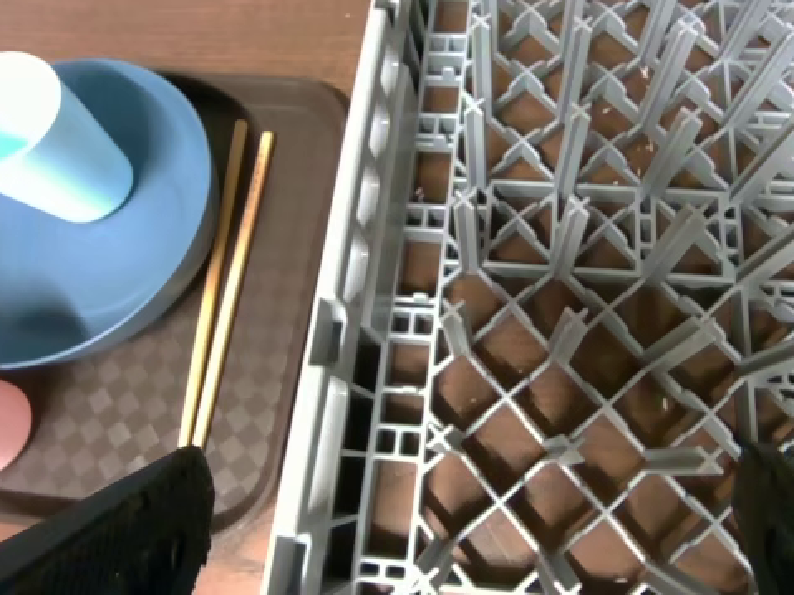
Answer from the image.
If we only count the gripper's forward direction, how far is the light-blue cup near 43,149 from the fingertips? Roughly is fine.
21 centimeters
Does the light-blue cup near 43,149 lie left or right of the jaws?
left
